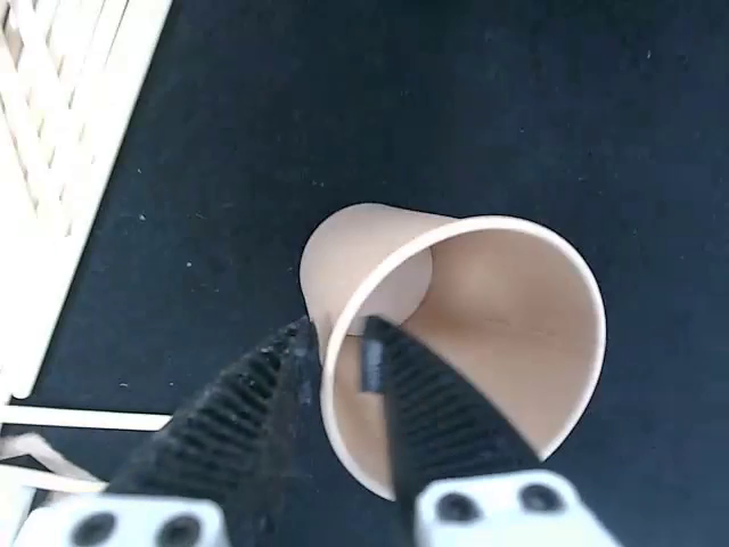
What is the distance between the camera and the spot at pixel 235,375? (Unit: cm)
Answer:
11.0 centimetres
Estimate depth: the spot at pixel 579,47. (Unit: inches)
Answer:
7.8 inches
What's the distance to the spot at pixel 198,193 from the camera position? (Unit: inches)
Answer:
7.2 inches
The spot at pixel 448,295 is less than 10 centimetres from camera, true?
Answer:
No
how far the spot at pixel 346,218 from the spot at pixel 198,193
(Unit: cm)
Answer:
5.4 centimetres
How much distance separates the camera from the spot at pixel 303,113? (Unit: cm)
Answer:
18.3 centimetres
